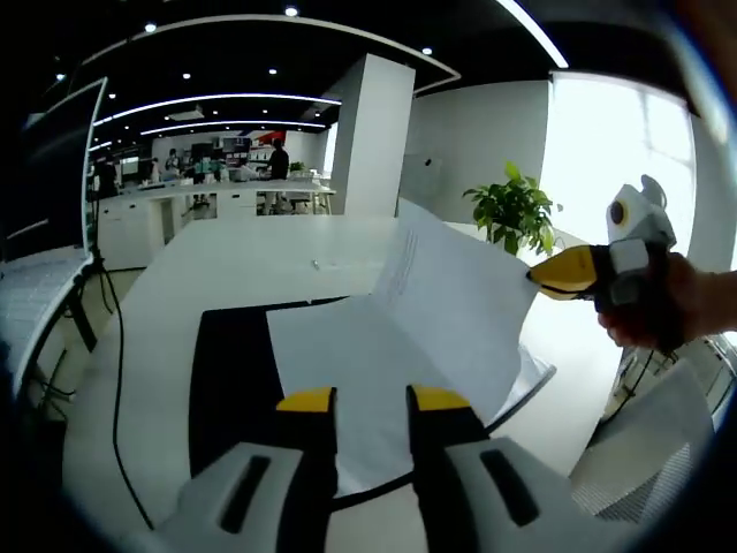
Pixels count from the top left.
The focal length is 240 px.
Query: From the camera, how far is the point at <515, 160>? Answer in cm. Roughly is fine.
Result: Around 214 cm
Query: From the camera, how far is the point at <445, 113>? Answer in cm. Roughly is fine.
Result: Around 292 cm
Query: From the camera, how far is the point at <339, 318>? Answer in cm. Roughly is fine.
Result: Around 37 cm
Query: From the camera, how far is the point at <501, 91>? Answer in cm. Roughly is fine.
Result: Around 205 cm
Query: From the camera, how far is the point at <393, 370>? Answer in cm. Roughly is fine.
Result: Around 28 cm
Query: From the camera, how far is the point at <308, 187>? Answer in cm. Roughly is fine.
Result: Around 257 cm
